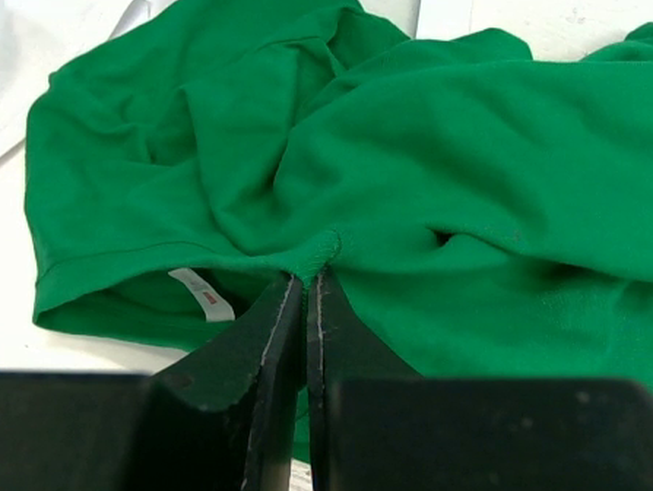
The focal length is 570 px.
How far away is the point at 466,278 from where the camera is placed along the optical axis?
241 millimetres

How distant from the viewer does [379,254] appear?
225 millimetres

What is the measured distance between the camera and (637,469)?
32 millimetres

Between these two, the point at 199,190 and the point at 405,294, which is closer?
the point at 405,294

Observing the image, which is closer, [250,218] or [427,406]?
[427,406]

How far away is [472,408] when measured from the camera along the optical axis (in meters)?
0.034

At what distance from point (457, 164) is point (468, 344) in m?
0.076

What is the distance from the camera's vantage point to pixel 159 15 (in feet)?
1.099

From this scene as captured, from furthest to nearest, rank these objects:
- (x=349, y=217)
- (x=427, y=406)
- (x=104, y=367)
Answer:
(x=104, y=367)
(x=349, y=217)
(x=427, y=406)

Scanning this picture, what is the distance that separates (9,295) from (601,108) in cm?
32.5

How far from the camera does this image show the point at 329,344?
0.093m

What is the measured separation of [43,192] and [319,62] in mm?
163

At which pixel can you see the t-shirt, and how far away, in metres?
(493,190), 0.232 metres

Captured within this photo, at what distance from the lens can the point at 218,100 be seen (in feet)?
0.962

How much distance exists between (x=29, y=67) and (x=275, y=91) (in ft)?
0.542

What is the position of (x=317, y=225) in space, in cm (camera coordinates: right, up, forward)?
(-0.3, 0.8, 23.0)

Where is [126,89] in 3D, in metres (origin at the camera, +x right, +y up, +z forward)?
(-0.117, 0.091, 0.332)

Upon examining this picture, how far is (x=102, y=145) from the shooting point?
320 millimetres
